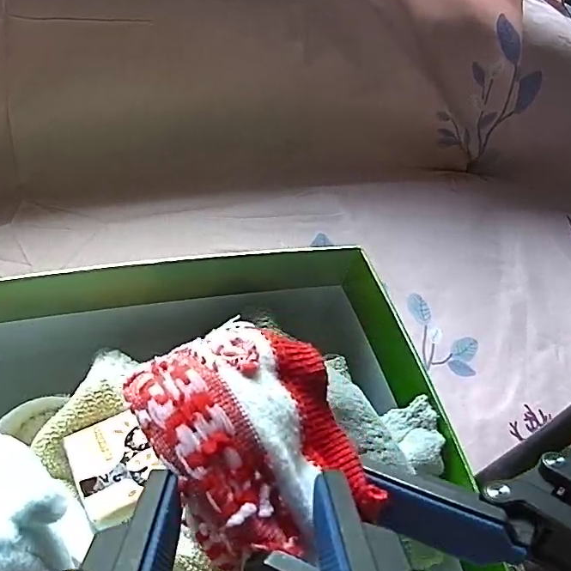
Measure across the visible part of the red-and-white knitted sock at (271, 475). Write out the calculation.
Actual size ~ 6.0 cm
Endpoints: (203, 336), (308, 551)
Apparent size = sqrt((308 - 203)**2 + (551 - 336)**2) = 239 px
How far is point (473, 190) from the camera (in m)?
0.511
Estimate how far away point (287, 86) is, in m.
0.416
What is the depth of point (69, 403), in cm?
23.6
